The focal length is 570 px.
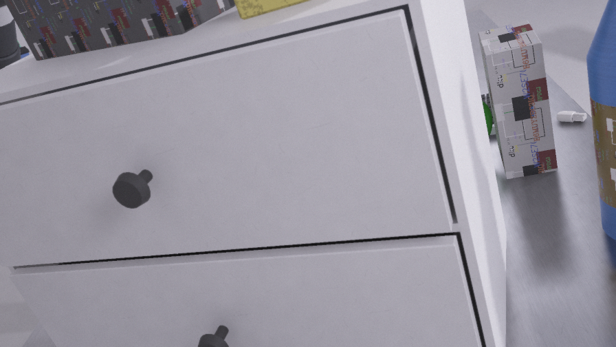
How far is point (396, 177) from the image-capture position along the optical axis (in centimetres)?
37.0

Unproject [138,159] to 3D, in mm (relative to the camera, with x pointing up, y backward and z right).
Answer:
(11, -427, -127)

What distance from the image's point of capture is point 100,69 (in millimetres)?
409

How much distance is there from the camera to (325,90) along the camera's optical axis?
352 millimetres

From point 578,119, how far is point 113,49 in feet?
2.053

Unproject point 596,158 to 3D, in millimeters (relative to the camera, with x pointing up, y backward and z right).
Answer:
(14, -553, 281)

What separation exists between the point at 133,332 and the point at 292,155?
10.95 inches

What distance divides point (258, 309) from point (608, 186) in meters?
0.352

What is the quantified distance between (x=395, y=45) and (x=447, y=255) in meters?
0.153

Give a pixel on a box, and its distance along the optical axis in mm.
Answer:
(519, 99), 669 mm

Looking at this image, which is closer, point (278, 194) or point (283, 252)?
point (278, 194)

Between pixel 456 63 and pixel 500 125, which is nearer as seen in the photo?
pixel 456 63

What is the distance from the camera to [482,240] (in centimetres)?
44.2

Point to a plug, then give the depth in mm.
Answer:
(570,116), 792 mm

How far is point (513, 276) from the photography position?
1.867 ft

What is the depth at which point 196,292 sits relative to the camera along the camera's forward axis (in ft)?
1.596

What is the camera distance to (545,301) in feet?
1.732

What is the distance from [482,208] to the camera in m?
0.466

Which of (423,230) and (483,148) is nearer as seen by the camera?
(423,230)
